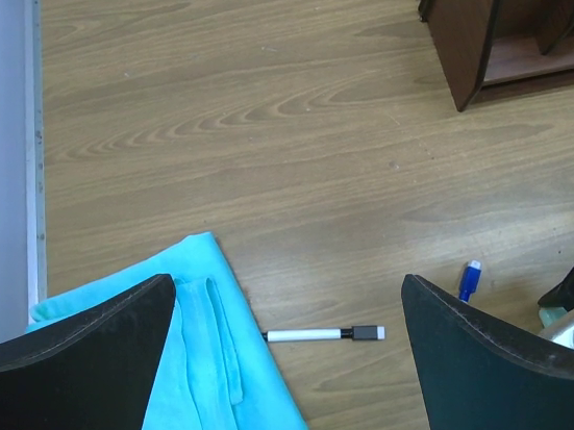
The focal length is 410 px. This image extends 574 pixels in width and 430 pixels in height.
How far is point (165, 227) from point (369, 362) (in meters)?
0.237

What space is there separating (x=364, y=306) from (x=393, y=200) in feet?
0.363

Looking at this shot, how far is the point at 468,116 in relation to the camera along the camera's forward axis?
43.1 cm

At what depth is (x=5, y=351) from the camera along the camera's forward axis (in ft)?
0.267

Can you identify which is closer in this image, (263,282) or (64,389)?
(64,389)

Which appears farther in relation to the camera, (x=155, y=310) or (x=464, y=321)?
(x=155, y=310)

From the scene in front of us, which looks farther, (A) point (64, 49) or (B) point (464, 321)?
(A) point (64, 49)

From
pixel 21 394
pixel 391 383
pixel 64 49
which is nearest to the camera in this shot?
pixel 21 394

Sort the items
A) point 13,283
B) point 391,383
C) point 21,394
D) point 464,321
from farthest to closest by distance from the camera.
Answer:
point 13,283 > point 391,383 > point 464,321 > point 21,394

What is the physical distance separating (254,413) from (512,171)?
1.124 feet

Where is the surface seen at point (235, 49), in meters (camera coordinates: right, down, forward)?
(-0.057, -0.188, 0.473)

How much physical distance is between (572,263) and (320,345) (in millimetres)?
256

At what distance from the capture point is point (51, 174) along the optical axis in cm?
44.0

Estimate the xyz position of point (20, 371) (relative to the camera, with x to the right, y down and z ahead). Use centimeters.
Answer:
(-4.6, 2.7, 7.1)

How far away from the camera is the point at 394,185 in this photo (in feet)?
1.354

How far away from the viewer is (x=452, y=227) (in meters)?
0.396

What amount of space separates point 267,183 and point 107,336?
326mm

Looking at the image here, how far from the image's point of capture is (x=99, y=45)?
48.5cm

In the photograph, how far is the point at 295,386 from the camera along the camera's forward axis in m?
0.361

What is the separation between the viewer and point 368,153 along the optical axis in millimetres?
425

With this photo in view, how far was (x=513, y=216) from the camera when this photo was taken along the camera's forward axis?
0.396 meters

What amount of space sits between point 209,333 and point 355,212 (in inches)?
7.08

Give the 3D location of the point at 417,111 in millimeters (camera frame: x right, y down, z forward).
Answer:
(140, -110, 436)
